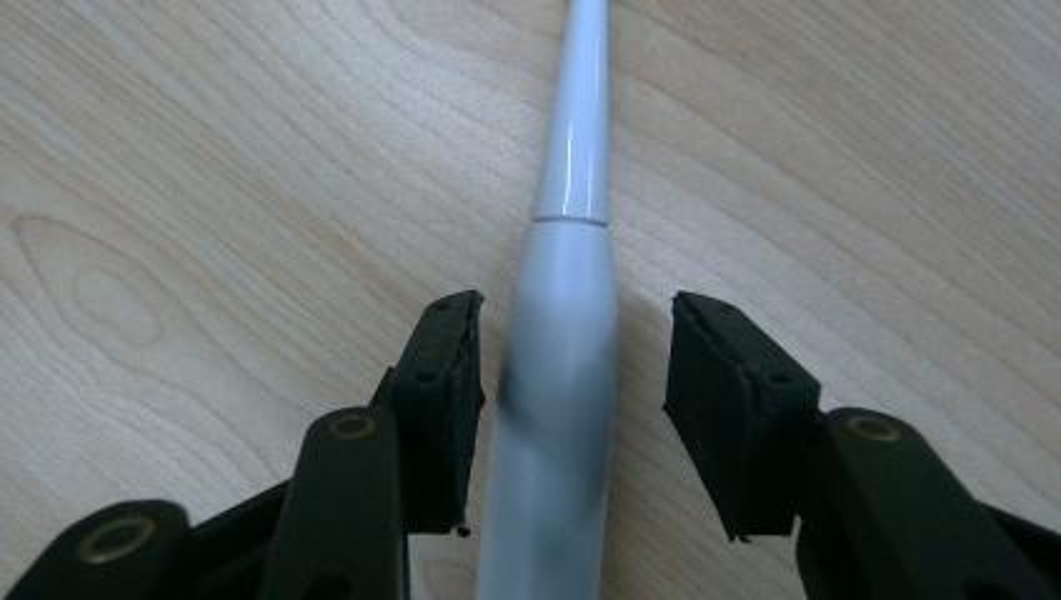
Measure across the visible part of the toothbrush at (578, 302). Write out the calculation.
True size ≈ 1.7 cm
Edges: (514, 297), (617, 306)
Apparent size = √((617 − 514)² + (306 − 297)²) = 103 px
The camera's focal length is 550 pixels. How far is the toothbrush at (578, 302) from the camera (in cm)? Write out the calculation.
Distance from the camera = focal length × true size / apparent size = 550 × 1.7 / 103 = 9.1 cm
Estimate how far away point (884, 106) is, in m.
0.119
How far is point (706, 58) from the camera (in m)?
0.121
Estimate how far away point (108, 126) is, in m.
0.127
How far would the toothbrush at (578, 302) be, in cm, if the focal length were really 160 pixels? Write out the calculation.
Distance from the camera = focal length × true size / apparent size = 160 × 1.7 / 103 = 2.6 cm
